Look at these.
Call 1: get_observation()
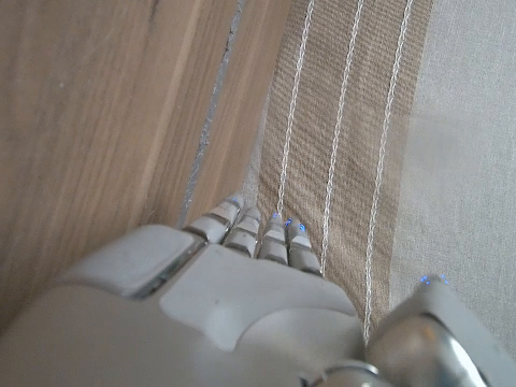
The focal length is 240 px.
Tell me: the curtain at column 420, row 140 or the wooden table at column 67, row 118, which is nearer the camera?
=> the wooden table
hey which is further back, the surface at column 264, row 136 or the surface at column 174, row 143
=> the surface at column 264, row 136
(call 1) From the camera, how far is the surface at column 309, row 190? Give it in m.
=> 0.509 m
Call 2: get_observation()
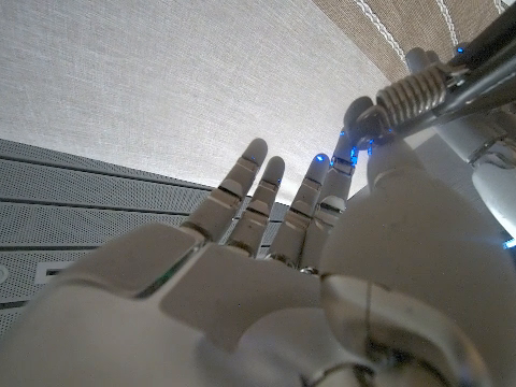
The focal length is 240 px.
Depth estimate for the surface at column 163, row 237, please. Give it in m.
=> 0.072 m
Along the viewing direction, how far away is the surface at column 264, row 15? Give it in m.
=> 0.418 m
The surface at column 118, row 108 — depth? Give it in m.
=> 0.514 m
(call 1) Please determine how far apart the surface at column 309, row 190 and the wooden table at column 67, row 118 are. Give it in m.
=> 0.427 m
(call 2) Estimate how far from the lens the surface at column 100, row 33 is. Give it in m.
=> 0.418 m
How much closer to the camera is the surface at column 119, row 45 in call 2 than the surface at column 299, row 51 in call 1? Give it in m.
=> 0.091 m
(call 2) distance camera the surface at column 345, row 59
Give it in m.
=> 0.493 m
